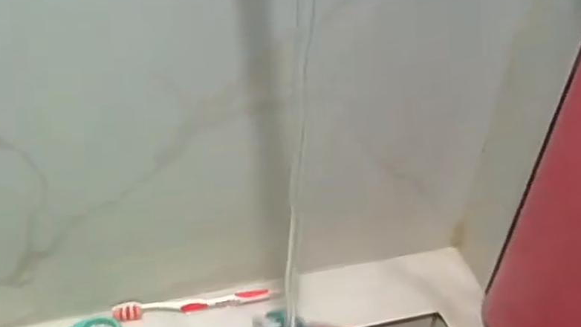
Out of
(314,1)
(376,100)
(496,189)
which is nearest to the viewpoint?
(314,1)

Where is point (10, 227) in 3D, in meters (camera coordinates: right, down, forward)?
(-0.260, 0.060, 0.537)

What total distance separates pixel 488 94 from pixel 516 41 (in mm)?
70

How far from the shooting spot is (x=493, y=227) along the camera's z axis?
0.659 meters

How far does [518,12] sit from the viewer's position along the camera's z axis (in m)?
0.555

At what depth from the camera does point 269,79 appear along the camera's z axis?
1.692 ft

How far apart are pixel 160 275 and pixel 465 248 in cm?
35.8

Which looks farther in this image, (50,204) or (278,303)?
(278,303)

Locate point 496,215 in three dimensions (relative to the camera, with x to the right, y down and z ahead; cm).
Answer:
(22.5, 5.6, 65.2)

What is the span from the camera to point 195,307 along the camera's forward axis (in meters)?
0.640

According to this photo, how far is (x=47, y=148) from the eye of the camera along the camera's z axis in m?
0.504

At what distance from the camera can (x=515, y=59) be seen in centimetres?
57.7

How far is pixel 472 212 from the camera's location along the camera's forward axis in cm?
68.2

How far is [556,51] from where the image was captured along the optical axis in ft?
1.750

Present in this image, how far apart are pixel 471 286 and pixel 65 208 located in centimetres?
45.4

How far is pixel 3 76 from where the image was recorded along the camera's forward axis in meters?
0.458

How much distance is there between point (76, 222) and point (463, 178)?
0.423 m

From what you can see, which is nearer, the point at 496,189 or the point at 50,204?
the point at 50,204

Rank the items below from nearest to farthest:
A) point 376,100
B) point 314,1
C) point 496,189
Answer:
point 314,1, point 376,100, point 496,189

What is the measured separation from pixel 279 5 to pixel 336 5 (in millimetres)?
58

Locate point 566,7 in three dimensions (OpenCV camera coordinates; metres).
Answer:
(0.238, -0.134, 0.512)

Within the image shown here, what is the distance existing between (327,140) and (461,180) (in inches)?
7.52

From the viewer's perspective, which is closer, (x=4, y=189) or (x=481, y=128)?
(x=4, y=189)
